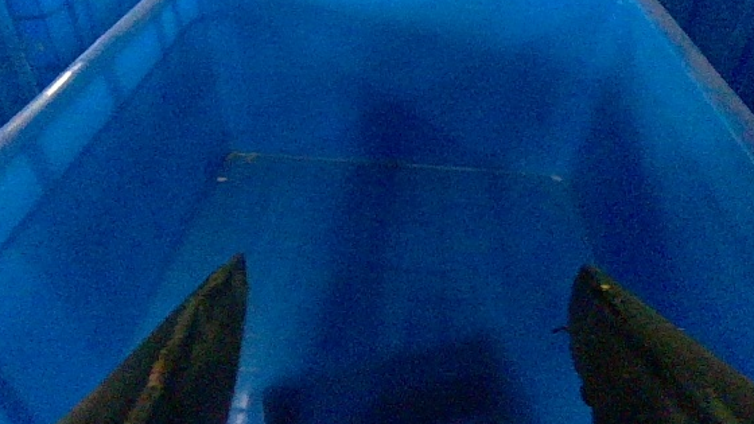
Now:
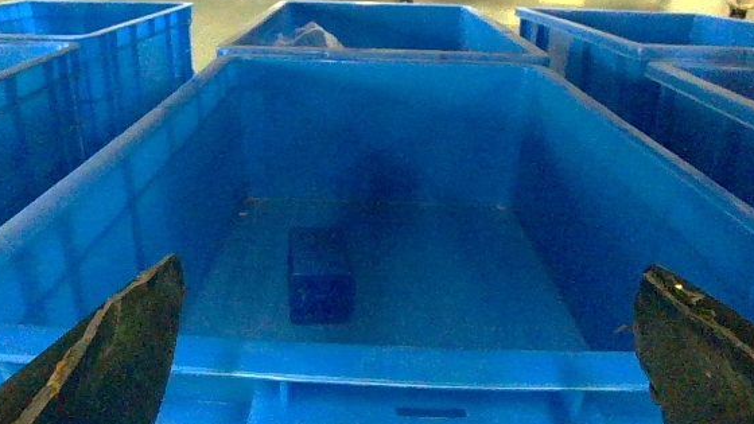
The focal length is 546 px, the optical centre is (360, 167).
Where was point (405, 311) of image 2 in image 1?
[408, 358]
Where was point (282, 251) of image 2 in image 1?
[262, 242]
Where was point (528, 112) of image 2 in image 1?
[612, 63]
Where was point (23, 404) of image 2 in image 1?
on the gripper
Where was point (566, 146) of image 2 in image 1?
[666, 147]
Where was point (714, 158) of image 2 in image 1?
out of view
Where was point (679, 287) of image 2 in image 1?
on the gripper
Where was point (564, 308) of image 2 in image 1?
hidden
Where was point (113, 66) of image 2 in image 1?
out of view
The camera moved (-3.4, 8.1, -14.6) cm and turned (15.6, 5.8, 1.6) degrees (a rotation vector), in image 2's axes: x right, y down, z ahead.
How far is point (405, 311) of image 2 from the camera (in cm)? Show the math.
Match in image 1: (408, 358)
Lens distortion: small
Without the rotation = (408, 358) rotated by (-15.6, -5.8, -1.6) degrees = (364, 545)
Shift in y = 545 − 311 = 234 px
Pixels from centre = 545 − 167 = 378 px
Depth = (focal length × move down − pixels from centre × move ahead) / shift = (546 × 8.1 − 378 × (-14.6)) / 234 = (4422.6 − (-5518.8)) / 234 = 9941.4 / 234 = 42.5 cm
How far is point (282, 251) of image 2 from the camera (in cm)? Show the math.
Match in image 1: (262, 242)
Lens distortion: small
Without the rotation = (262, 242) rotated by (-15.6, -5.8, -1.6) degrees = (197, 412)
Shift in y = 412 − 251 = 161 px
Pixels from centre = 412 − 167 = 245 px
Depth = (focal length × move down − pixels from centre × move ahead) / shift = (546 × 8.1 − 245 × (-14.6)) / 161 = (4422.6 − (-3577)) / 161 = 7999.6 / 161 = 49.7 cm
